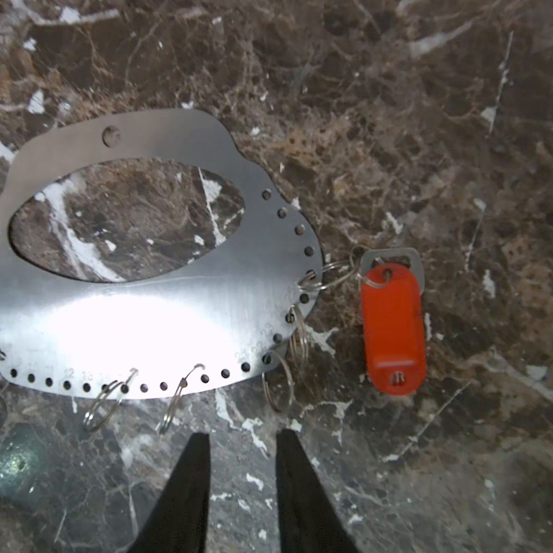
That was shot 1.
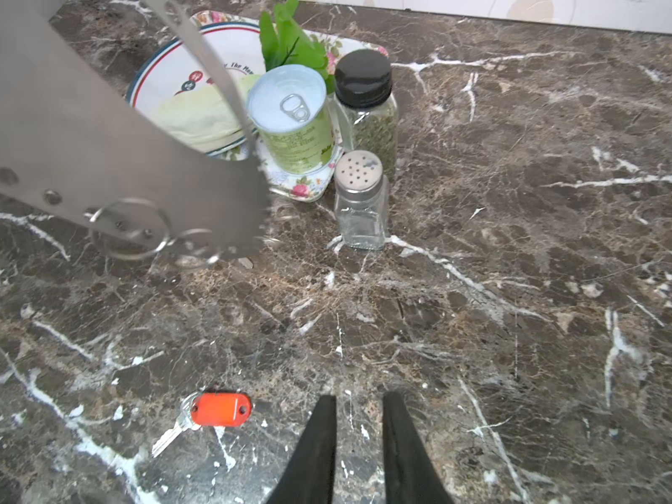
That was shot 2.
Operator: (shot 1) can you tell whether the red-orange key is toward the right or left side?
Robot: Right
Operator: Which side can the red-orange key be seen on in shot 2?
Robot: Left
